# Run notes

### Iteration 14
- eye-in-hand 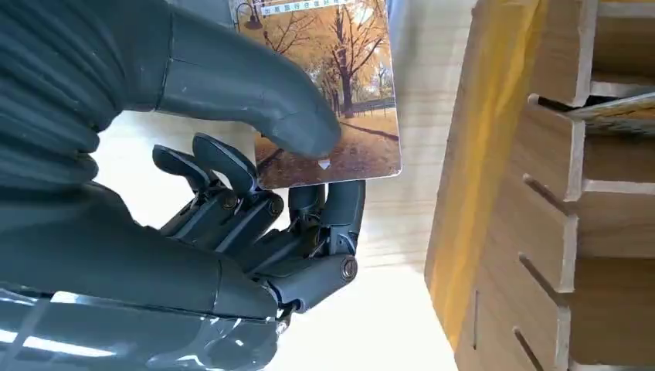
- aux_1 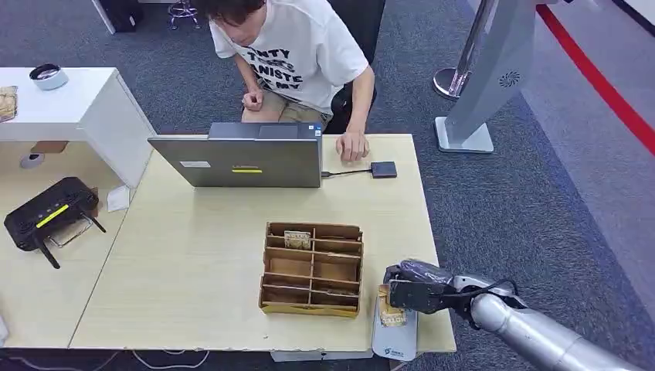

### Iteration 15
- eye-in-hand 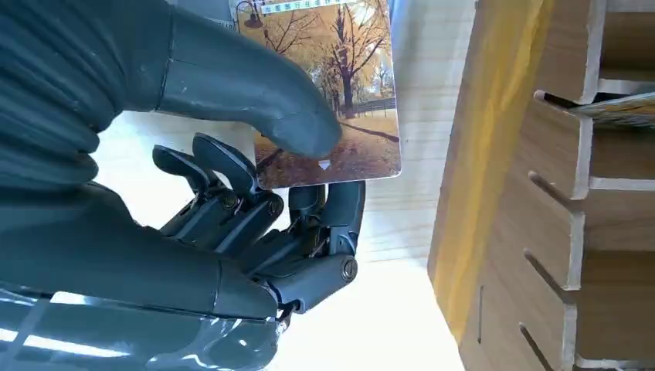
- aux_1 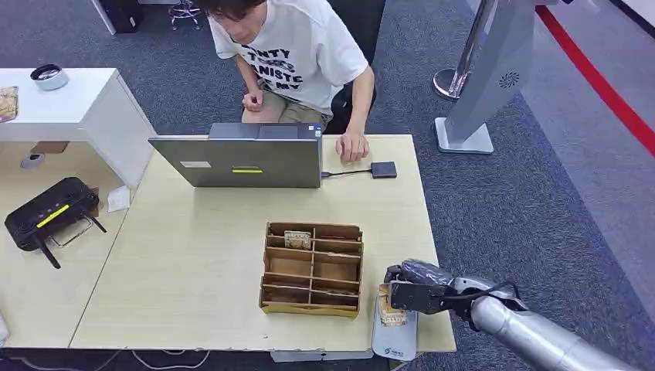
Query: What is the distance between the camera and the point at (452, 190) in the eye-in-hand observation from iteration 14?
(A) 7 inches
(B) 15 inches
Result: (A) 7 inches
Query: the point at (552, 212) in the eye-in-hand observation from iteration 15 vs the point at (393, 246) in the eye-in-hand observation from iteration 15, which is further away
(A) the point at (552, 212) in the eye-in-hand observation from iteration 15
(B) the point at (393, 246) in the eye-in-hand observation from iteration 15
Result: (B) the point at (393, 246) in the eye-in-hand observation from iteration 15
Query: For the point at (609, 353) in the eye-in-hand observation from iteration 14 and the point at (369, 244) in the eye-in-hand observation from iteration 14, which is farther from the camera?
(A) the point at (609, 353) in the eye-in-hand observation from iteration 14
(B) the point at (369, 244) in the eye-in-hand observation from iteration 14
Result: (B) the point at (369, 244) in the eye-in-hand observation from iteration 14
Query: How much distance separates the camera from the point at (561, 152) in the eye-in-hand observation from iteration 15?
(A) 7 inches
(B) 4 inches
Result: (B) 4 inches
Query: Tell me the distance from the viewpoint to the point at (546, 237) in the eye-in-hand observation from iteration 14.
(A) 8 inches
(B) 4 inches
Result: (B) 4 inches
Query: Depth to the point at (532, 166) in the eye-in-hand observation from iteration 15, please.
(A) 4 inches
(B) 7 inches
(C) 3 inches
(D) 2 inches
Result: (A) 4 inches
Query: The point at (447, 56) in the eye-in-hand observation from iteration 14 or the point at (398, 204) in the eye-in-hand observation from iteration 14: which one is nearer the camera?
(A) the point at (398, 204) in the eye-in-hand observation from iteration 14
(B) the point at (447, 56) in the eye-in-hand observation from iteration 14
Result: (B) the point at (447, 56) in the eye-in-hand observation from iteration 14
